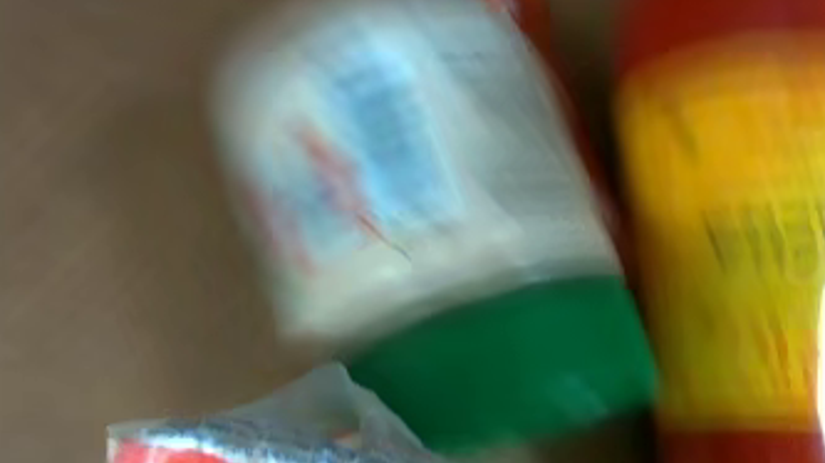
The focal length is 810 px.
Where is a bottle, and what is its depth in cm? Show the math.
Location: (422, 216)
Opposite edges: (268, 273), (578, 160)
Size in the image = sqrt((578 - 268)^2 + (273 - 160)^2) = 330 px
Physical size ≈ 7.1 cm
Distance from the camera = focal length * physical size / size in the image = 810 * 7.1 / 330 = 17.4 cm
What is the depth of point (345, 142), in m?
0.164
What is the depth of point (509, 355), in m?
0.162
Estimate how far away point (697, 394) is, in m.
0.179
